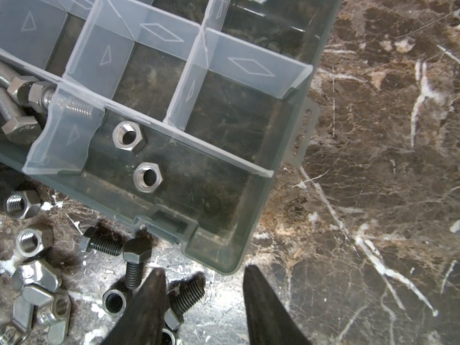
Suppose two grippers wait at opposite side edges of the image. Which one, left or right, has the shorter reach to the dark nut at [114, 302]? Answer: Left
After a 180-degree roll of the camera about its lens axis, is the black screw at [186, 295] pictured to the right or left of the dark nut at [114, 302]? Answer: Left
